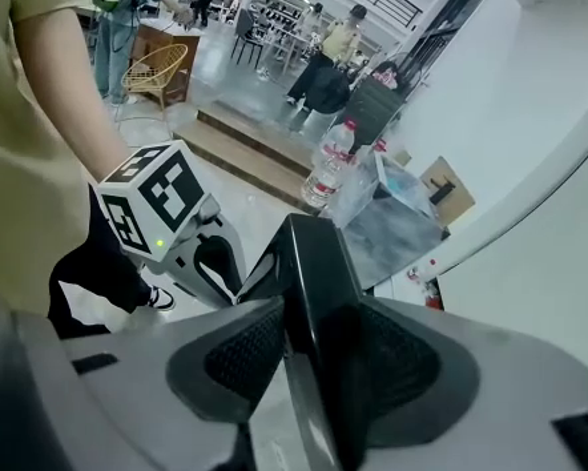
Prompt: At what distance from the camera does the black door at pixel <313, 268> appear?
[A] 0.03m
[B] 0.01m
[C] 0.11m
[D] 0.05m
Response: [C]

Prompt: What distance separates the surface at <327, 182> from the camera?
[A] 0.45m
[B] 1.50m
[C] 0.68m
[D] 1.01m
Response: [B]

Prompt: How far off is the surface at <484, 55> from whoever took this picture?
[A] 0.85m
[B] 0.46m
[C] 0.25m
[D] 0.14m
Response: [A]

